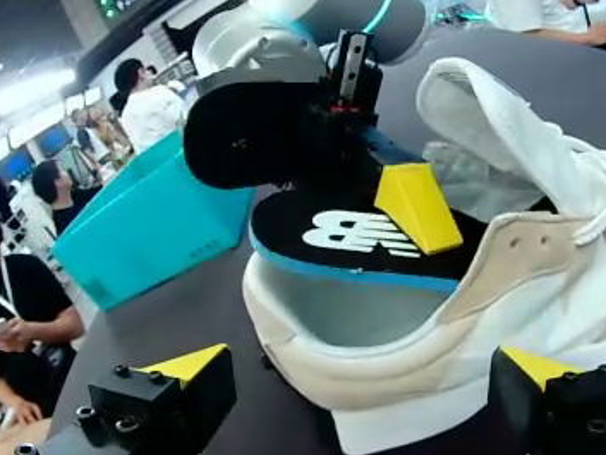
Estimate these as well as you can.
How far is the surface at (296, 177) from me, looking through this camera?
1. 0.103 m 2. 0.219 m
2.
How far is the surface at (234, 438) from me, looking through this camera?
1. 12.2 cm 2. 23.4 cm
2.
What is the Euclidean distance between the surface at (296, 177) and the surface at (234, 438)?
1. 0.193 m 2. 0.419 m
1.
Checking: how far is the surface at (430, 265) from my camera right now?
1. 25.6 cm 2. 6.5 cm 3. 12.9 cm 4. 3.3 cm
3.
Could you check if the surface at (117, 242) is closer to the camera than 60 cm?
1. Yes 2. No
1.
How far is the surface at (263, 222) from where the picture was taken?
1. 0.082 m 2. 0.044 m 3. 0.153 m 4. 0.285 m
3.
